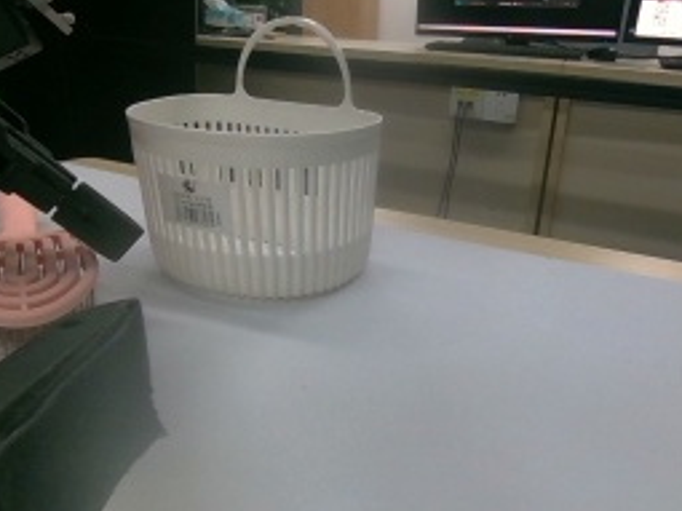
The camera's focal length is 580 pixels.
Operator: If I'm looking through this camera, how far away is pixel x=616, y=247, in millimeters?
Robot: 1460 millimeters
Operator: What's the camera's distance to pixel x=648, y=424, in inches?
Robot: 9.6 inches
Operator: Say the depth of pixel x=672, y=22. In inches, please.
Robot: 58.6 inches
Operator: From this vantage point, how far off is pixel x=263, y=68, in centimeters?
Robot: 161.1 centimeters
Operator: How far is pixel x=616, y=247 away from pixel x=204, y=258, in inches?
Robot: 53.9 inches
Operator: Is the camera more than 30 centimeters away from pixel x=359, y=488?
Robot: No
